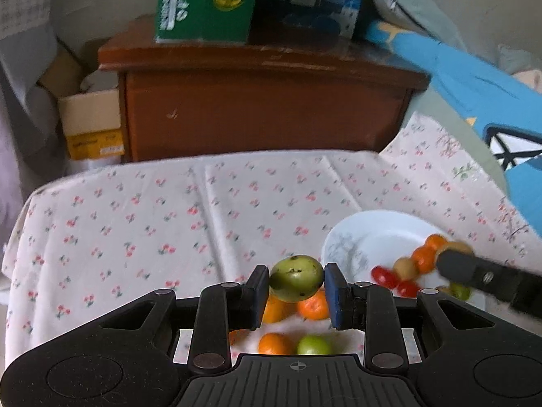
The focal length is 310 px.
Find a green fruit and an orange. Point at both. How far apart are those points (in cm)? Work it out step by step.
Green fruit: pixel (297, 277), depth ≈ 14.2 cm
Orange: pixel (272, 344), depth ≈ 21.9 cm
Gap in the image plane ≈ 7.9 cm
Depth gap = 21.9 - 14.2 = 7.7 cm
Distance = √(gap in the image plane² + depth gap²) = √(7.9² + 7.7²) = 11.0 cm
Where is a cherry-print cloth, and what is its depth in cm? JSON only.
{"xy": [97, 239], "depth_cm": 28.2}
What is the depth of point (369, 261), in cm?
33.8
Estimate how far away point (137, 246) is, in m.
0.292
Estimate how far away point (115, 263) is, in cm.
26.8
